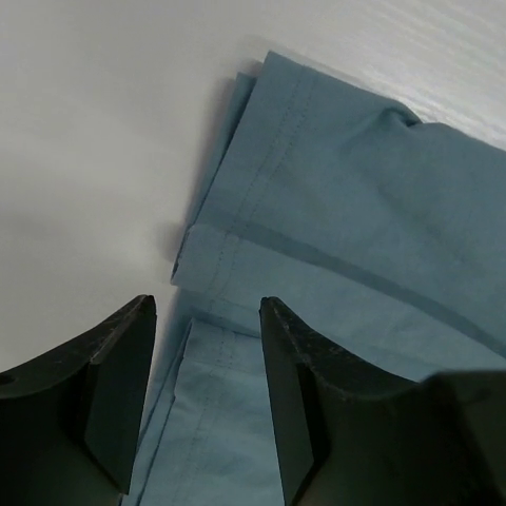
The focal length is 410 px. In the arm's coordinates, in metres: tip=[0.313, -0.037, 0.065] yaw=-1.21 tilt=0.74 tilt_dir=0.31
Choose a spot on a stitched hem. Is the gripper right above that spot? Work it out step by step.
Stitched hem: at (230, 248)
Where the gripper would land: (205, 280)
Offset right in the picture ≈ 0.011 m
Offset up in the picture ≈ 0.015 m
Picture right, in the arm's axes = (cos(yaw), sin(yaw)) = (cos(-1.21), sin(-1.21)) = (0.353, -0.936)
Picture up, in the arm's axes = (-sin(yaw), cos(yaw)) = (0.936, 0.353)
Move = offset right × picture right + offset up × picture up = 0.011 × (0.353, -0.936) + 0.015 × (0.936, 0.353) = (0.018, -0.005) m
Goal = tip + move = (0.313, -0.037) + (0.018, -0.005) = (0.331, -0.042) m
Distance to move = √(0.018² + (-0.005)²) = 0.019 m
Lined up (within 0.02 m)? 0.019 < 0.02, so yes
